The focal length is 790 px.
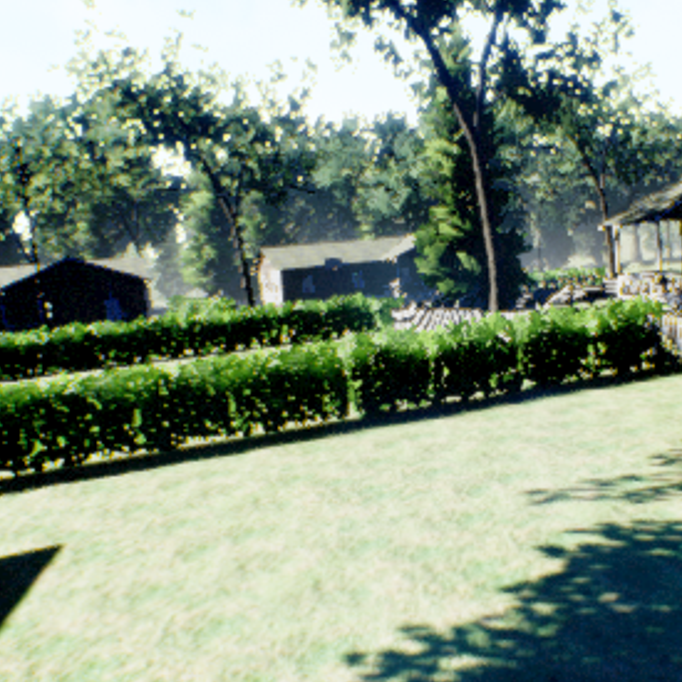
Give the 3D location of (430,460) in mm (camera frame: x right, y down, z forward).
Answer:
(1616, 2114, 13894)

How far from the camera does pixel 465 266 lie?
144ft

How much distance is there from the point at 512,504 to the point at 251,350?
3167cm

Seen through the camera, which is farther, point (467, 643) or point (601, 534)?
point (601, 534)

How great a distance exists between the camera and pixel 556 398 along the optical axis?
18277 mm

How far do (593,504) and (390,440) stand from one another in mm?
6202

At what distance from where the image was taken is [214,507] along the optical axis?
12.7 meters

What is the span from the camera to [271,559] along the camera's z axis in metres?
9.96

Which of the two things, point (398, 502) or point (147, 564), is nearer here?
point (147, 564)

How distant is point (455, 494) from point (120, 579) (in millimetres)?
4633

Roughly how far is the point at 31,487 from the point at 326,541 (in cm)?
789

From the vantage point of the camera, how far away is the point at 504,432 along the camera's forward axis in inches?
602

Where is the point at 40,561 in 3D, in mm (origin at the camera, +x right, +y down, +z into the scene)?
(-3909, 2955, 11205)

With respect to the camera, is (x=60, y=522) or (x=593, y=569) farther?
(x=60, y=522)

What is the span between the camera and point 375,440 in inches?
636

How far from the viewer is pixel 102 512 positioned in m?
13.4

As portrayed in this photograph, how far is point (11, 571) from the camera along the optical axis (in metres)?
11.0

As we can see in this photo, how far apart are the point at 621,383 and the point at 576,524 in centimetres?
1053

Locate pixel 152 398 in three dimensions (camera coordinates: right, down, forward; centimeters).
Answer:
(-379, 120, 1716)

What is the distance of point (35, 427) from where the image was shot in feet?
54.7

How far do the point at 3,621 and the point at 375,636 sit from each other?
4372 mm

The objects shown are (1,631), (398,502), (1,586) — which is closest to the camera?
(1,631)

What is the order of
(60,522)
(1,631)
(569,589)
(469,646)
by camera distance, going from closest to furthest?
(469,646)
(569,589)
(1,631)
(60,522)
